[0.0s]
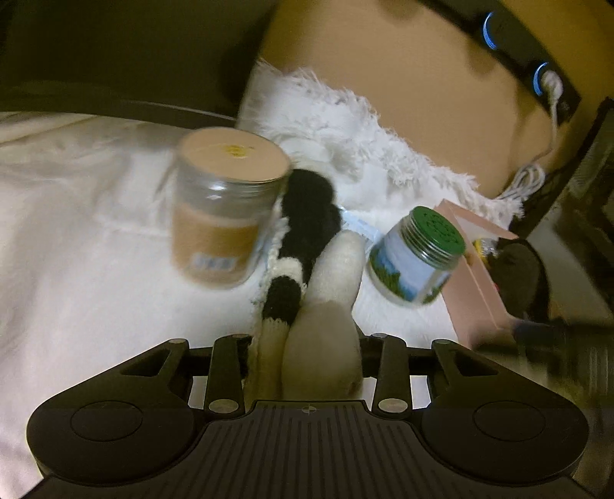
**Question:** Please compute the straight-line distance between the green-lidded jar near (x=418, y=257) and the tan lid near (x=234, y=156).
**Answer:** ~17.1 cm

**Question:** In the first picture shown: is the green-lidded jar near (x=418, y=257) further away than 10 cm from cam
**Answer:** yes

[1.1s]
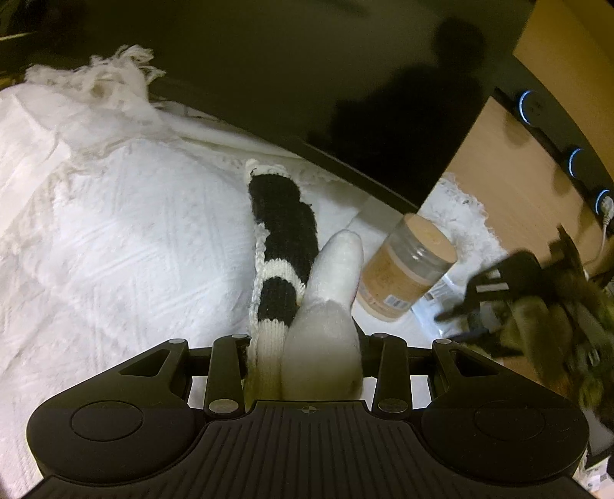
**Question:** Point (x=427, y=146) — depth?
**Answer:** 28.2 cm.

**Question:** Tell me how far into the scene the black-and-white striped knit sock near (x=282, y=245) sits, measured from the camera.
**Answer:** The depth is 12.4 cm.

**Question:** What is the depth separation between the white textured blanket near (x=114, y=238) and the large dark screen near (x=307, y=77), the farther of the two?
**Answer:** Close to 7.5 cm.

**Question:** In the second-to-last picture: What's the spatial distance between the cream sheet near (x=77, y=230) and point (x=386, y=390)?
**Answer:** That's roughly 23.8 cm.

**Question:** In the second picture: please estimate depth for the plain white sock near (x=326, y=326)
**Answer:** Looks like 10.0 cm.

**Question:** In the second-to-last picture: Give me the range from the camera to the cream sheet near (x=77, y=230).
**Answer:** 17.6 cm, roughly.

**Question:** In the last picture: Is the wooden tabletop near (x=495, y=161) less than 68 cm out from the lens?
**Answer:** yes

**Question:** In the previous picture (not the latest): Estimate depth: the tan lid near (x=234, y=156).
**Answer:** Approximately 16.5 cm.

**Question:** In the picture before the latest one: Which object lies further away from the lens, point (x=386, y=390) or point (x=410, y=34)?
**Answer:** Point (x=410, y=34) is farther.

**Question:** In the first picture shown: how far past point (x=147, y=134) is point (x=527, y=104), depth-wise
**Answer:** Point (x=527, y=104) is 9.0 cm farther back.

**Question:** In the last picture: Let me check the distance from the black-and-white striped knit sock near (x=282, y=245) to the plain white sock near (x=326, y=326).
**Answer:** Around 4.1 cm, point to point.

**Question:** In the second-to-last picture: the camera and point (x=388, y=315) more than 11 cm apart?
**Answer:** yes

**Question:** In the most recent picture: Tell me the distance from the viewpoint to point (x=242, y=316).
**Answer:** Depth: 21.2 cm.

